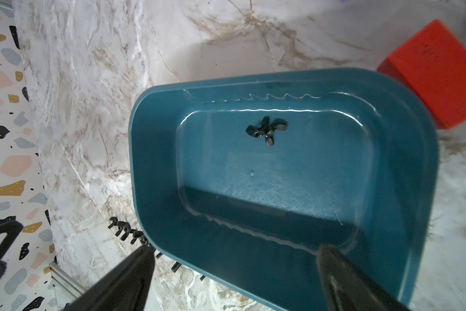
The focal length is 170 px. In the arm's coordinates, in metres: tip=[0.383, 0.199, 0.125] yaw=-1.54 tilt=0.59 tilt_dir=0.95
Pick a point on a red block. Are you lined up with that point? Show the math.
Red block: pixel (435, 72)
Going straight down, the gripper lands at: (283, 195)
Error right in the image ~ 0.095 m
Error up in the image ~ 0.096 m
Image right, in the arm's axes = (cos(yaw), sin(yaw)) = (cos(-1.54), sin(-1.54)) = (0.031, -1.000)
Image up, in the arm's axes = (-sin(yaw), cos(yaw)) = (1.000, 0.031)
Move = error right * image right + error up * image up = 0.095 * (0.031, -1.000) + 0.096 * (1.000, 0.031) = (0.099, -0.092) m
Goal = tip + move = (0.383, 0.199) + (0.099, -0.092) = (0.482, 0.107) m
Length of the move = sqrt(0.099**2 + (-0.092)**2) = 0.135 m
Lined up (within 0.02 m)? 0.135 >= 0.02, so no
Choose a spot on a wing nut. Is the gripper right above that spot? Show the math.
Wing nut: pixel (266, 130)
Going straight down, the gripper lands at: (283, 195)
Error right in the image ~ -0.019 m
Error up in the image ~ 0.064 m
Image right, in the arm's axes = (cos(yaw), sin(yaw)) = (cos(-1.54), sin(-1.54)) = (0.031, -1.000)
Image up, in the arm's axes = (-sin(yaw), cos(yaw)) = (1.000, 0.031)
Move = error right * image right + error up * image up = -0.019 * (0.031, -1.000) + 0.064 * (1.000, 0.031) = (0.063, 0.021) m
Goal = tip + move = (0.383, 0.199) + (0.063, 0.021) = (0.446, 0.220) m
Length of the move = sqrt(0.063**2 + 0.021**2) = 0.066 m
Lined up (within 0.02 m)? 0.066 >= 0.02, so no
